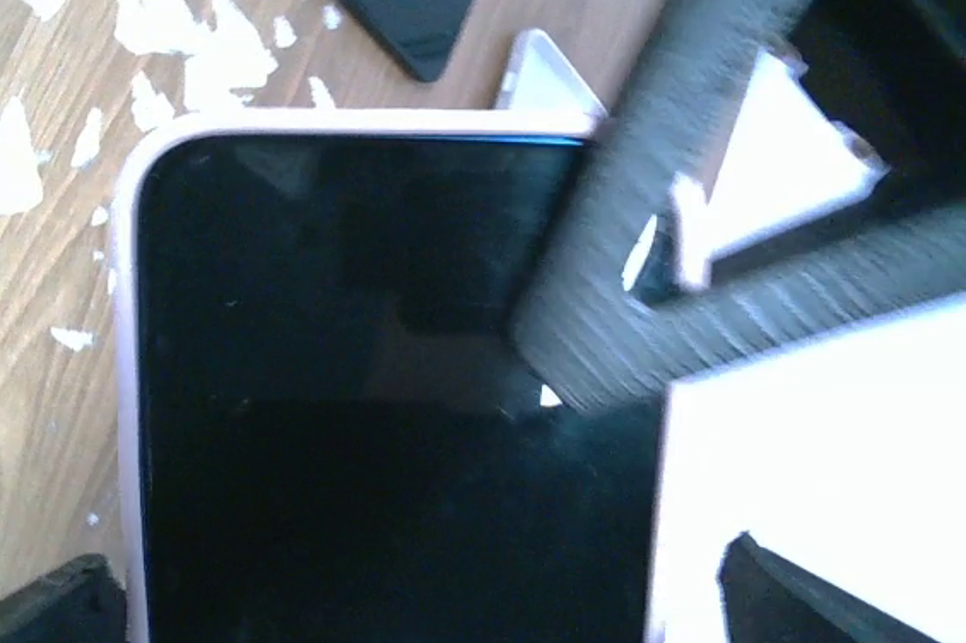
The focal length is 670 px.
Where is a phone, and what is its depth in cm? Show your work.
Pixel: (390, 551)
Endpoints: (119, 437), (658, 434)
Apparent span = √((658 - 119)² + (437 - 434)²) = 539 px
Real span ≈ 7.1 cm
Distance = focal length · real span / apparent span = 670 · 7.1 / 539 = 8.8 cm
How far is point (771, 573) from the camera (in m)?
0.081
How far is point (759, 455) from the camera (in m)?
0.571
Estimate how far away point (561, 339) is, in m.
0.081
